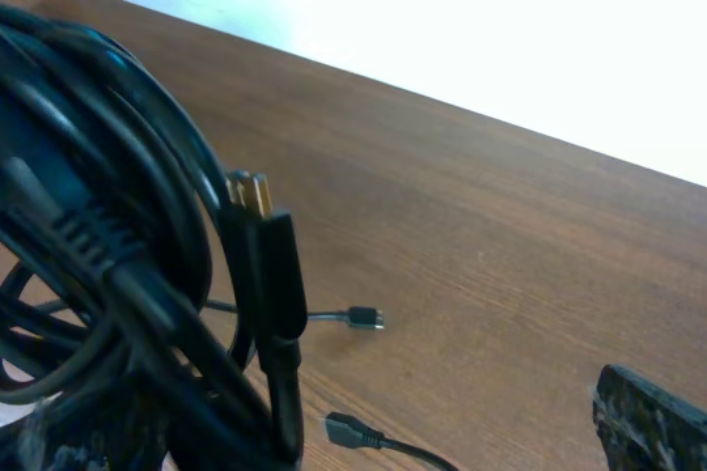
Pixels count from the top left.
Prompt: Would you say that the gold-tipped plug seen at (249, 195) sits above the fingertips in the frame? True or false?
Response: True

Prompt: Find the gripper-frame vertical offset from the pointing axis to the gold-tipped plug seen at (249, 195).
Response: Up 4.1 centimetres

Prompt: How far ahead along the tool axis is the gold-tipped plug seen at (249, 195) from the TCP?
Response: Approx. 1.3 centimetres

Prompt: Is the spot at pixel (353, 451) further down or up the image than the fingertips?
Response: Down

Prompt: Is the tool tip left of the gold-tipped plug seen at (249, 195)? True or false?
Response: False

